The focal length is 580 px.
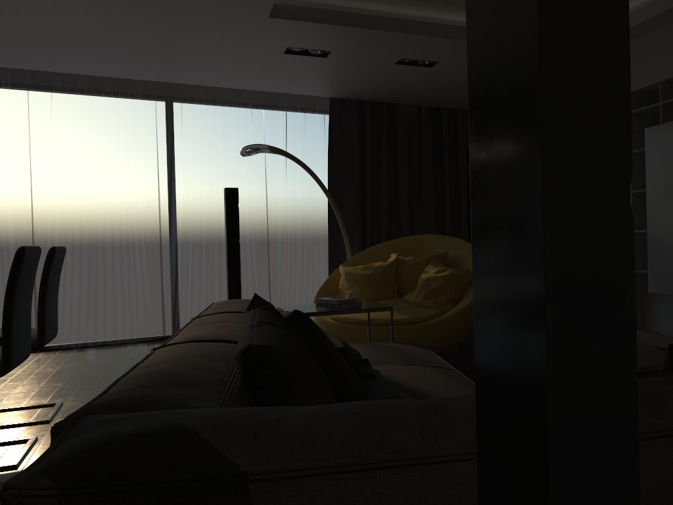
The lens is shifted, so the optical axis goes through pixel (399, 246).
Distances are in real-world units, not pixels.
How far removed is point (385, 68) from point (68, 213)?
330 centimetres

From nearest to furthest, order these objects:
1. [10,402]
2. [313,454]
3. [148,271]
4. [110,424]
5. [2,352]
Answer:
1. [313,454]
2. [110,424]
3. [2,352]
4. [10,402]
5. [148,271]

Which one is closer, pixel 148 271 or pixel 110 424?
pixel 110 424

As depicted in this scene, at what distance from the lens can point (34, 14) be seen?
382cm

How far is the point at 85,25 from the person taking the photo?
4030 mm

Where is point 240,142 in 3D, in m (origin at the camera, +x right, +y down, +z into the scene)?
(-1.73, -1.13, 6.25)

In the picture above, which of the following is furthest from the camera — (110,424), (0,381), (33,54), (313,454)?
(33,54)

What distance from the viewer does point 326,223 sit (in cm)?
662

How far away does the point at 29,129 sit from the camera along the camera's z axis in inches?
211

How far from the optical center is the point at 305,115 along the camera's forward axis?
6592 mm

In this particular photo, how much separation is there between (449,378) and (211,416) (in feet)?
4.86

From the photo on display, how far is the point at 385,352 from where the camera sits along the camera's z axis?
2621 millimetres

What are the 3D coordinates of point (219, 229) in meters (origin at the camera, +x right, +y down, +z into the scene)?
(-1.93, -0.19, 6.16)

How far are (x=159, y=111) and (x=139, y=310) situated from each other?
6.63 ft

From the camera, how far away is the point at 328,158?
247 inches

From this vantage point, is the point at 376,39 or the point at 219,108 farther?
the point at 219,108

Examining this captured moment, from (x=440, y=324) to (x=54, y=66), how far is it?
3905 mm

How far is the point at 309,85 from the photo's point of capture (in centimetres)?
570

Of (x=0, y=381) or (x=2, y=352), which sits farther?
(x=0, y=381)

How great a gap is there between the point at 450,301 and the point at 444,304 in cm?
8

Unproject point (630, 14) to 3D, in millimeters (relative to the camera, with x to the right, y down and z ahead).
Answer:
(1724, -1737, 4320)

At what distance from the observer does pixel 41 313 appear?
3157 mm

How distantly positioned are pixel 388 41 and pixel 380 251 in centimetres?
187
